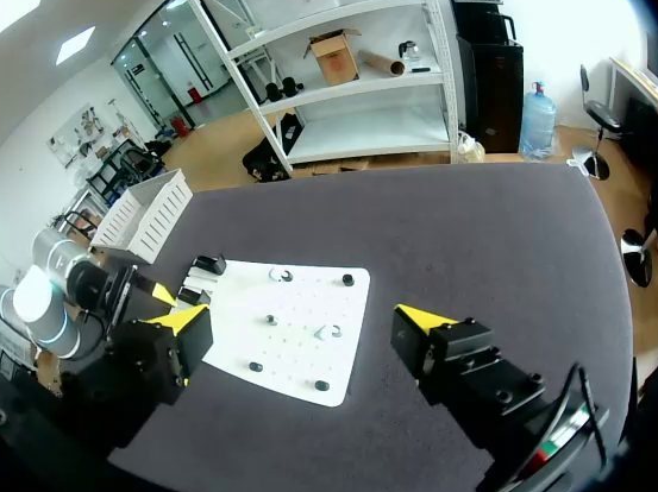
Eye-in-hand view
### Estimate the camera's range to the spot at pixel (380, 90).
Approx. 1533 mm.

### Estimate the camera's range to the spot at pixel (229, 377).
Approx. 265 mm.

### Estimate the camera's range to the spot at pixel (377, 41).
Approx. 1163 mm.

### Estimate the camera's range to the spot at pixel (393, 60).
Approx. 952 mm.

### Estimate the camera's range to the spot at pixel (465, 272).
Approx. 254 mm.

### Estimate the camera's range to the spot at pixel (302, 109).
Approx. 1822 mm.

